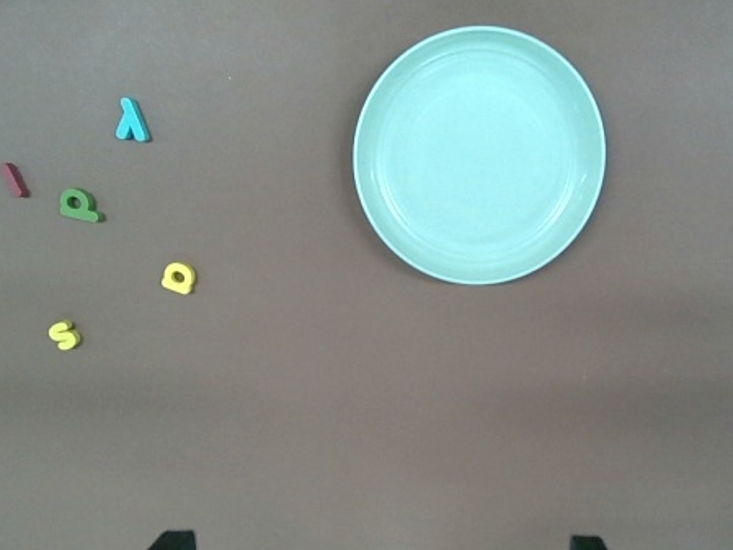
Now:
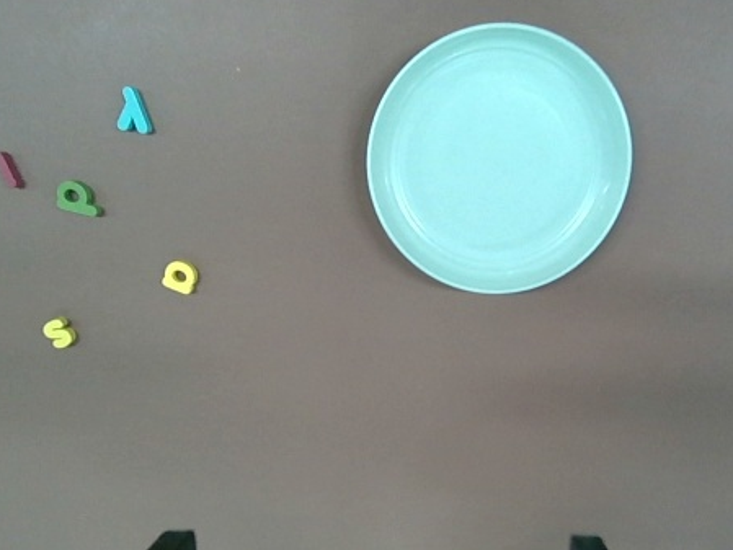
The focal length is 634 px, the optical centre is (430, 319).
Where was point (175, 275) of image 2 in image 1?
[174, 276]
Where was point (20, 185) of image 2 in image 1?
[25, 194]
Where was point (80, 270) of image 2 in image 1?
[83, 274]
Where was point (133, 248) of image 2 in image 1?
[133, 252]
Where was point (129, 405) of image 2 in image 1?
[132, 404]
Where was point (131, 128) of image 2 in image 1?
[129, 136]
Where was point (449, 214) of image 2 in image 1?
[434, 210]
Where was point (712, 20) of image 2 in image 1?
[677, 17]
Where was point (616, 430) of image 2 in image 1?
[604, 415]
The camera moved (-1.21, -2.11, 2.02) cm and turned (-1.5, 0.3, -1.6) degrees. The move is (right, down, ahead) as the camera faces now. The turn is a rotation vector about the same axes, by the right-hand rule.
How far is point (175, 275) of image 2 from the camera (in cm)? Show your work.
Match in image 1: (174, 276)
Lens distortion: small
Corrected for the turn = (174, 276) rotated by (1.5, -0.3, 1.6) degrees = (171, 252)
Shift in y = 252 - 275 = -23 px
Pixels from centre = 252 - 319 = -67 px
Depth = (focal length * move down - pixels from centre * move ahead) / shift = (634 * (-2.11) - (-67) * 2.02) / (-23) = (-1337.74 - (-135.34)) / (-23) = -1202.4 / (-23) = 52.3 cm
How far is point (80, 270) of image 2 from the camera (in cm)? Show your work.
Match in image 1: (83, 274)
Lens distortion: small
Corrected for the turn = (83, 274) rotated by (1.5, -0.3, 1.6) degrees = (79, 247)
Shift in y = 247 - 270 = -23 px
Pixels from centre = 247 - 319 = -72 px
Depth = (focal length * move down - pixels from centre * move ahead) / shift = (634 * (-2.11) - (-72) * 2.02) / (-23) = (-1337.74 - (-145.44)) / (-23) = -1192.3 / (-23) = 51.8 cm
